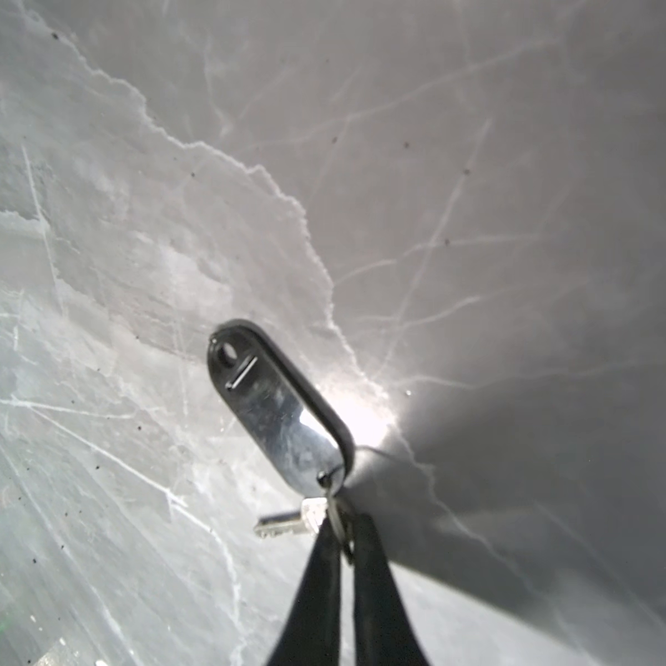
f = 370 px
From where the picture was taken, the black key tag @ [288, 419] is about 9.6 cm away.
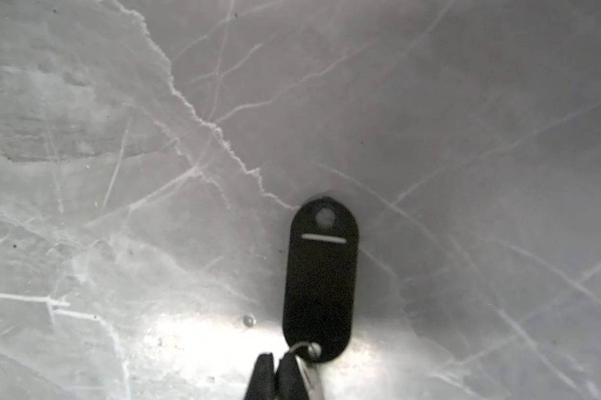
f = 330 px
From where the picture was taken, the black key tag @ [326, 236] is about 10.8 cm away.
